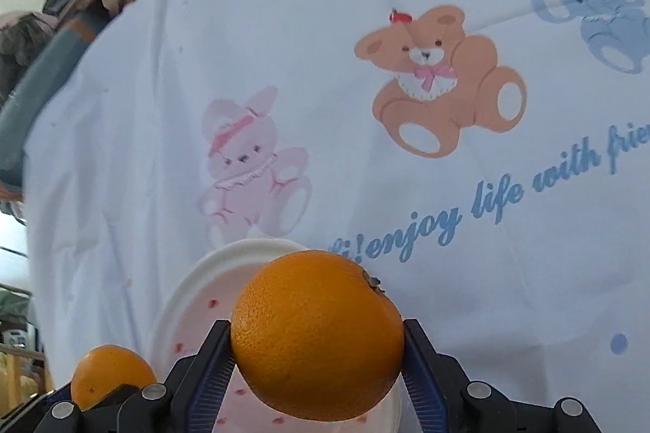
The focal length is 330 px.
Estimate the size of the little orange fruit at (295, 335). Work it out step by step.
True span ≈ 5.7 cm
Edges: (231, 335), (402, 335)
Span in pixels = 402 - 231 = 171 px
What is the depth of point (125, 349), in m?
0.175
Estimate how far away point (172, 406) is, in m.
0.070
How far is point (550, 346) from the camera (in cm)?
12.8
